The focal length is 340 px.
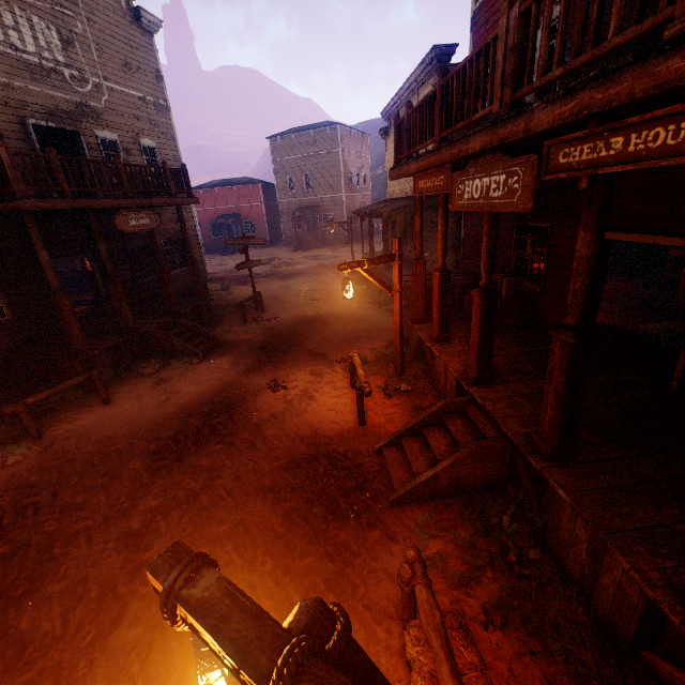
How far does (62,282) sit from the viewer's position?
2112 cm

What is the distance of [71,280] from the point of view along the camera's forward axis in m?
20.9

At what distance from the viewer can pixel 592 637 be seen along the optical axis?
324 centimetres

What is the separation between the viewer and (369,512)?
16.4 feet

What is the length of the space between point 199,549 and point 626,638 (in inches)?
189

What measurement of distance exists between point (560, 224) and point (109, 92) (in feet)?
52.5

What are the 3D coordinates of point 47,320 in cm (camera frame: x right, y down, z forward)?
(-940, -70, 1091)

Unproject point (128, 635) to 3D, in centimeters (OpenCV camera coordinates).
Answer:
(-233, 319, 374)

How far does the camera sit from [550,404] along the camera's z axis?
13.5 feet

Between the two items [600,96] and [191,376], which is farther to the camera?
[191,376]

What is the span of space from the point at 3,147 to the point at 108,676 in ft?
31.4

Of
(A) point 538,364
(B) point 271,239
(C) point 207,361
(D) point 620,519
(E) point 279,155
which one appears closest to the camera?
(D) point 620,519

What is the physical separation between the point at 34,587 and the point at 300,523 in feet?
11.1

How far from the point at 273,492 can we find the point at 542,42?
20.9 feet

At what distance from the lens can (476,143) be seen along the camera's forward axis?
4.16m

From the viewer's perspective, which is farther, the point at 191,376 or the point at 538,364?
the point at 191,376

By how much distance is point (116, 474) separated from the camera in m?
6.19

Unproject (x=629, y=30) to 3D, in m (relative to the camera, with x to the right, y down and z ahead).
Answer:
(1.93, -2.10, 2.30)

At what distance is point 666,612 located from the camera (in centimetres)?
271

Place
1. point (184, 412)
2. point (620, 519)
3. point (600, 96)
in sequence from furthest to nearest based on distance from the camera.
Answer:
point (184, 412) > point (620, 519) > point (600, 96)

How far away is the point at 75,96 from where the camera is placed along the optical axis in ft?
38.1

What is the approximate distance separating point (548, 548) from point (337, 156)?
35.9 metres

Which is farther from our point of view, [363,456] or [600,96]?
[363,456]
